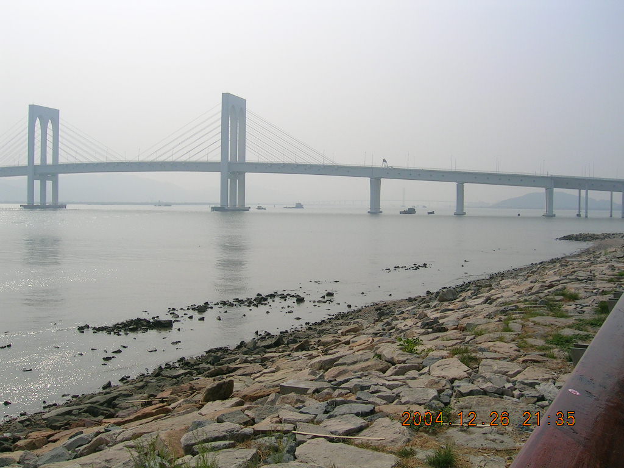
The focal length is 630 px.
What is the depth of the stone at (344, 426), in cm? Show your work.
Edges: (319, 424), (368, 424)
Real span ≈ 49.3 cm
Span in the image = 368 - 319 = 49 px
Distance = focal length × real span / span in the image = 630 × 49.3 / 49 = 633.9 cm
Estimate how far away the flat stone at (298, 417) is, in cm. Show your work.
Edges: (278, 416), (314, 417)
Real span ≈ 42.4 cm
Span in the image = √((314 - 278)² + (417 - 416)²) = 36 px
Distance = focal length × real span / span in the image = 630 × 42.4 / 36 = 742.0 cm
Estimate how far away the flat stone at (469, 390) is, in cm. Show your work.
Edges: (455, 392), (482, 390)
Real span ≈ 30.8 cm
Span in the image = √((482 - 455)² + (392 - 390)²) = 27 px
Distance = focal length × real span / span in the image = 630 × 30.8 / 27 = 718.7 cm
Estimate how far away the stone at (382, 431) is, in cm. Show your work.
Edges: (359, 436), (412, 433)
Real span ≈ 50.7 cm
Span in the image = √((412 - 359)² + (436 - 433)²) = 53 px
Distance = focal length × real span / span in the image = 630 × 50.7 / 53 = 602.7 cm
